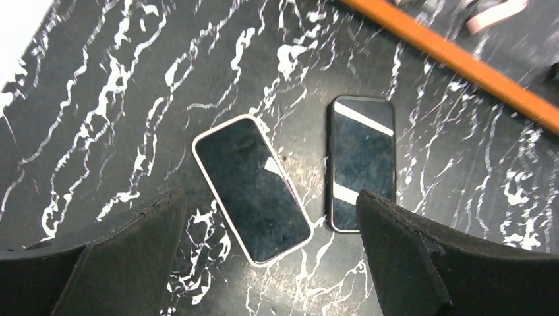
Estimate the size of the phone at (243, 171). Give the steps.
Real span ≈ 15.2 cm
Opposite edges: (219, 125), (287, 254)
Span in the image = √((287 − 219)² + (254 − 125)²) = 146 px
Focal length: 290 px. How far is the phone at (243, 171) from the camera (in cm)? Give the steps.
Depth = focal length × real span ÷ span in the image = 290 × 15.2 ÷ 146 = 30.2 cm
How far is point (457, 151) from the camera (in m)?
0.33
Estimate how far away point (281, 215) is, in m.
0.30
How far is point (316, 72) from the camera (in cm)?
32.5
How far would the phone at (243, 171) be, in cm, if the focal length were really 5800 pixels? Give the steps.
Depth = focal length × real span ÷ span in the image = 5800 × 15.2 ÷ 146 = 603.8 cm
